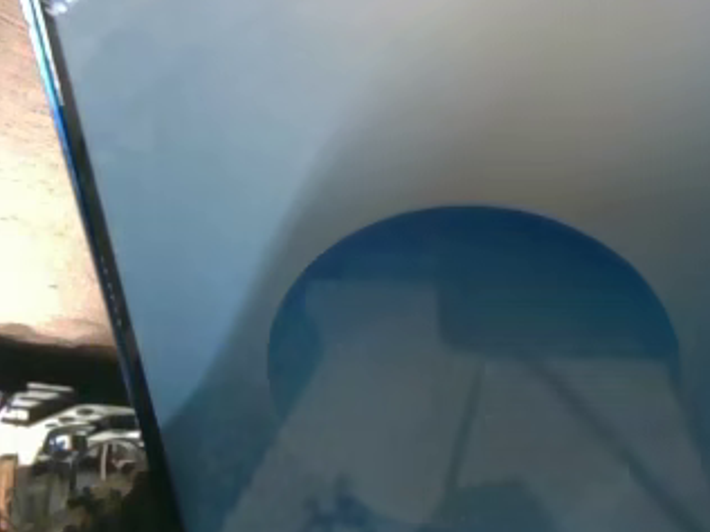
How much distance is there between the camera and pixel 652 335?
0.072 meters

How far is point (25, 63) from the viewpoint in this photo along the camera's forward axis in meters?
0.222

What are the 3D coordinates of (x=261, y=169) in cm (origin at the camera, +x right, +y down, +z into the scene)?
(-0.8, -0.9, 7.0)

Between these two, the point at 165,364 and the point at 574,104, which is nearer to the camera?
the point at 574,104

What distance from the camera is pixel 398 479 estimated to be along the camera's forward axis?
87mm

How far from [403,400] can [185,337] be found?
0.079 ft

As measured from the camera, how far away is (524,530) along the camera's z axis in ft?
0.289

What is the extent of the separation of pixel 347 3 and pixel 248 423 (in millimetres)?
48

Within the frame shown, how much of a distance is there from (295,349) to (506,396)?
2.3 cm

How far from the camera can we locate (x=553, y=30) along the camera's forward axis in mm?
59

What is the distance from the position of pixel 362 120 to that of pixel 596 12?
0.073ft

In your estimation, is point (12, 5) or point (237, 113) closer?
point (237, 113)

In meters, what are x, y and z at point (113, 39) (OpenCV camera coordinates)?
(-0.020, -0.019, 0.066)

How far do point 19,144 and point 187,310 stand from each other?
205 mm

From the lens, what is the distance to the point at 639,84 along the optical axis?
6.0cm

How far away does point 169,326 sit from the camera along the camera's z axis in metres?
0.080

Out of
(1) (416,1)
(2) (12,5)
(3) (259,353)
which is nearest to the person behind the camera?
(1) (416,1)

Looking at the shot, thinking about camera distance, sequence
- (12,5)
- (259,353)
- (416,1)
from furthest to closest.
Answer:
(12,5) → (259,353) → (416,1)

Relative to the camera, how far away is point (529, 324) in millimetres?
74

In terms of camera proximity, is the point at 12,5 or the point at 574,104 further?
the point at 12,5

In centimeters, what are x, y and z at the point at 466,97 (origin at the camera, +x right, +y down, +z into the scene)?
(1.0, -1.5, 6.3)

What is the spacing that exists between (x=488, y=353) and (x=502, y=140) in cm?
2.4

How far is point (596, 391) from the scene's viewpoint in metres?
0.076
